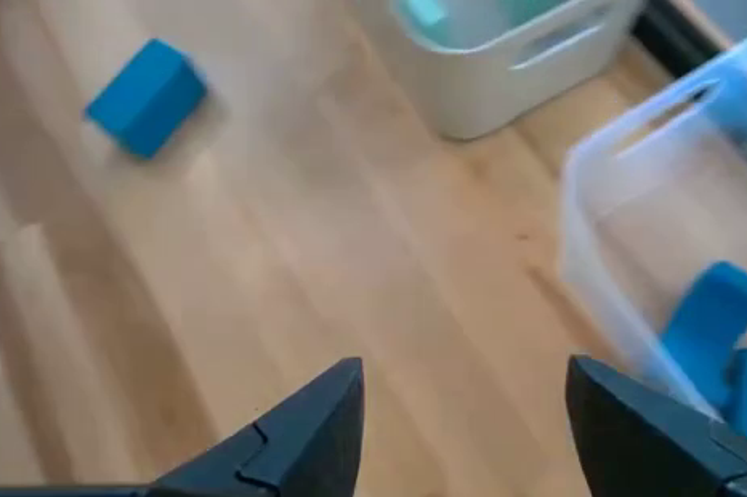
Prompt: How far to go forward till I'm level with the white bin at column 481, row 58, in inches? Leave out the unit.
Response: 6.2

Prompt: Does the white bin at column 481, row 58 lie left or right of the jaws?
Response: right

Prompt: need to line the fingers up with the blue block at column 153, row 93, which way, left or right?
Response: left

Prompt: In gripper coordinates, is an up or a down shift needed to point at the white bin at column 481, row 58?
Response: up

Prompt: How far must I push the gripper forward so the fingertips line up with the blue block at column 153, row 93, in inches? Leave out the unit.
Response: 8.5

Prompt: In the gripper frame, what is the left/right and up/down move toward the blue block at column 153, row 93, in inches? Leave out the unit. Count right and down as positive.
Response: -6.4, -2.3

